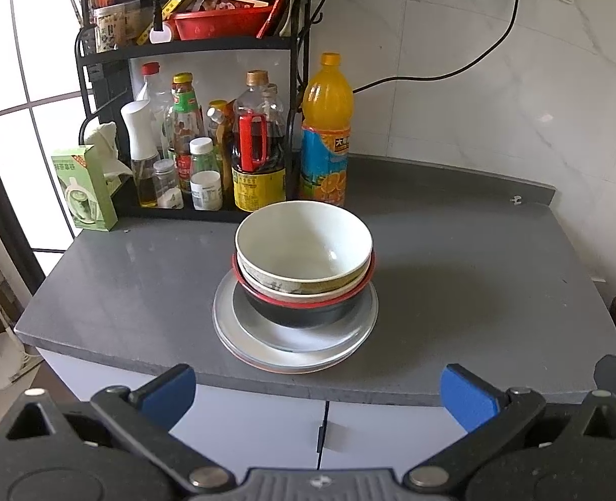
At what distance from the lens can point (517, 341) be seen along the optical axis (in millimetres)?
479

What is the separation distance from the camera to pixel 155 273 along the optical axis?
0.570 meters

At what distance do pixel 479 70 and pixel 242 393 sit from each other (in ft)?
2.371

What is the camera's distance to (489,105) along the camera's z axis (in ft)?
2.220

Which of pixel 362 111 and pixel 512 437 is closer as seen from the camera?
pixel 512 437

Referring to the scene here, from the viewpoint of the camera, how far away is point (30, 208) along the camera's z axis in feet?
3.270

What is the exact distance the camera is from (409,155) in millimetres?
781

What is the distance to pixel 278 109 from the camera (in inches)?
22.67

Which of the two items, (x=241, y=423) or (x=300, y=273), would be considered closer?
(x=300, y=273)

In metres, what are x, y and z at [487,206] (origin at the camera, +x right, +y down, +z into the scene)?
(0.393, -0.101, 0.754)

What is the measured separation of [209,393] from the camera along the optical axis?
1.585 ft

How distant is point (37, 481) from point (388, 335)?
1.573ft

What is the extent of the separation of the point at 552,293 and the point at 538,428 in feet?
2.010

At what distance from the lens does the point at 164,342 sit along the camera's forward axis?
18.51 inches

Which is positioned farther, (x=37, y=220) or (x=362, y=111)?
(x=37, y=220)

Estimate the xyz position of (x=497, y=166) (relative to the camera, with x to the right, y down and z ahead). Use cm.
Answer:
(42.8, -19.7, 76.2)

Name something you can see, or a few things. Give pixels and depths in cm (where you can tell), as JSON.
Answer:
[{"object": "white bowl", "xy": [302, 244], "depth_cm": 49.4}, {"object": "orange juice bottle", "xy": [326, 133], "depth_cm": 58.2}, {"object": "green tissue box", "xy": [83, 189], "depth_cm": 59.3}, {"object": "grey counter", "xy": [450, 264], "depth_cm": 60.3}, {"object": "power cable", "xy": [475, 63]}, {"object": "black rack", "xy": [192, 48], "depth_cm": 50.7}]

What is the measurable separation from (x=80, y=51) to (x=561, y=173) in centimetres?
107.2
